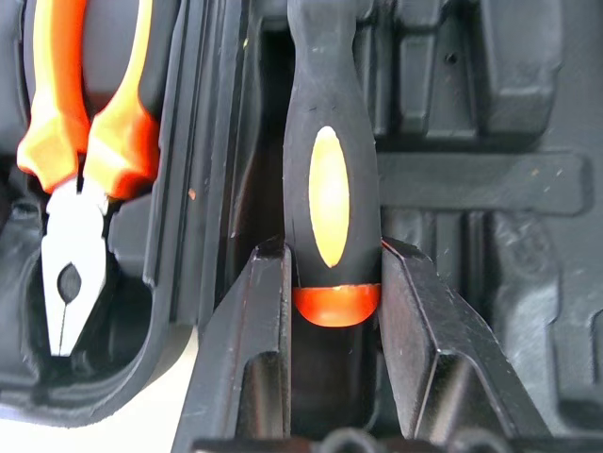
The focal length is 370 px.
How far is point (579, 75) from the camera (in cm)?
10.7
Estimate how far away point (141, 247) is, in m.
0.098
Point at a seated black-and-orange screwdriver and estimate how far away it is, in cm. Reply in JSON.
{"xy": [120, 145], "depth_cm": 10.1}
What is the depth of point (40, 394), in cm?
9.3
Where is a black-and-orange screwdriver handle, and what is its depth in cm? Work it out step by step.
Location: (330, 158)
Opposite edges: (284, 164), (375, 160)
Apparent span = sqrt((375 - 284)^2 + (164 - 160)^2) = 91 px
Actual span ≈ 2.1 cm
Distance = focal length * actual span / apparent span = 370 * 2.1 / 91 = 8.5 cm
